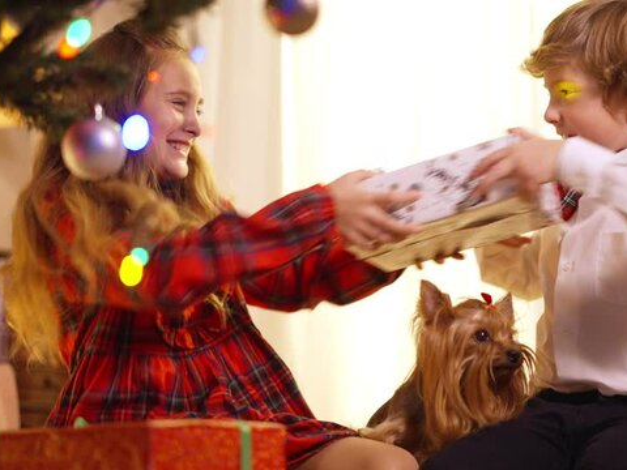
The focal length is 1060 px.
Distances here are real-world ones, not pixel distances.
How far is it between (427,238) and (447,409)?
0.35 meters

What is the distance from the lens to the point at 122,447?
1.10 meters

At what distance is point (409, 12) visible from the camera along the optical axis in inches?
99.4

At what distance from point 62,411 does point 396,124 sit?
4.26 feet

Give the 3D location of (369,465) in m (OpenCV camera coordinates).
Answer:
(0.07, 0.29, 1.36)

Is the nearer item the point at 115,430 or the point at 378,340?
the point at 115,430

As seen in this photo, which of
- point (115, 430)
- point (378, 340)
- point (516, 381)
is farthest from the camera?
point (378, 340)

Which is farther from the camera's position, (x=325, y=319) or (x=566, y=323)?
(x=325, y=319)

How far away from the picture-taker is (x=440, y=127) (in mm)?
2452

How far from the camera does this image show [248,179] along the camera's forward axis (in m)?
2.75

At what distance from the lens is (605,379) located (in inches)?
55.8

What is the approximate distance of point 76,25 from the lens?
3.64ft

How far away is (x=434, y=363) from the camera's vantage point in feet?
5.23

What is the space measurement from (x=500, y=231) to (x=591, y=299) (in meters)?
0.21

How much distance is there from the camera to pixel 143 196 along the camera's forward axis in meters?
1.45

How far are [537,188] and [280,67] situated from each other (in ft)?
5.15

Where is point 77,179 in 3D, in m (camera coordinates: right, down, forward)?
(-0.33, -0.08, 1.49)

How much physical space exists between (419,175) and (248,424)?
37 cm

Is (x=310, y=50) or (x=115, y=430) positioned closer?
(x=115, y=430)

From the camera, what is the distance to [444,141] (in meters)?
2.44

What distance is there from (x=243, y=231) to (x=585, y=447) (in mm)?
523

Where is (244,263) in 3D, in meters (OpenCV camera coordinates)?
(-0.08, 0.03, 1.31)

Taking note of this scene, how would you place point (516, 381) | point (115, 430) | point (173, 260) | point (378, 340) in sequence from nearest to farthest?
point (115, 430) < point (173, 260) < point (516, 381) < point (378, 340)
